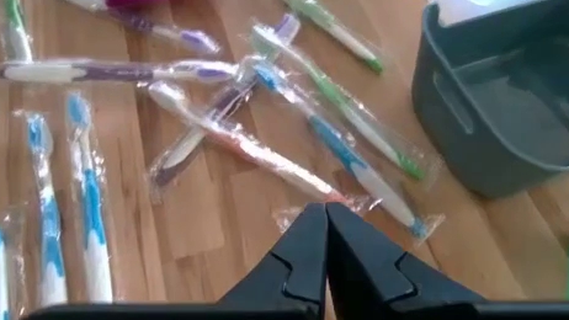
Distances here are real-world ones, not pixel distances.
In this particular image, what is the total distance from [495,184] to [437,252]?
0.060 metres

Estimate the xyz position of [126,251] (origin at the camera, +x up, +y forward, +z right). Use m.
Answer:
(-0.061, 0.269, -0.105)

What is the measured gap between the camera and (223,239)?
275 mm

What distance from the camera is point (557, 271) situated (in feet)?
0.874

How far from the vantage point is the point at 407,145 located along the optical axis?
12.08 inches

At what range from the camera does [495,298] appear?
258 millimetres

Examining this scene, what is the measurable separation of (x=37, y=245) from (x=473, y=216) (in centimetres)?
29.8

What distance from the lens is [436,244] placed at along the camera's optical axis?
0.274m

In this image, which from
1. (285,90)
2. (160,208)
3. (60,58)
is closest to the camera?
(160,208)

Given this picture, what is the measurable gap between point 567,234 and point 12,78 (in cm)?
43.0

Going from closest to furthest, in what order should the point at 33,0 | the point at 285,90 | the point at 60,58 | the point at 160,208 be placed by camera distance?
the point at 160,208 < the point at 285,90 < the point at 60,58 < the point at 33,0

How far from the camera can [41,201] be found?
28.2 cm

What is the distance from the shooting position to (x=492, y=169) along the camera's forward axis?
0.248 metres

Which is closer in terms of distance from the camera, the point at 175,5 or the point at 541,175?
the point at 541,175

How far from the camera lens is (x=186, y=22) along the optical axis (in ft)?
1.202

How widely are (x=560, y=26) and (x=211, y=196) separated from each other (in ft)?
1.100

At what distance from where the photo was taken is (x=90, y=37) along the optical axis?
1.167 ft

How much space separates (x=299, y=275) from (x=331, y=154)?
0.241m

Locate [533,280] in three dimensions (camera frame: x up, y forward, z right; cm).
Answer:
(-8.0, 26.4, 16.5)

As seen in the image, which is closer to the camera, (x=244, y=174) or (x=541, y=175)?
(x=541, y=175)

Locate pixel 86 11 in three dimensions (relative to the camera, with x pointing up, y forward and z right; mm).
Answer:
(138, 371, -184)

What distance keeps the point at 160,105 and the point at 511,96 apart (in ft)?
0.950

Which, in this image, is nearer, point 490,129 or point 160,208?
point 490,129
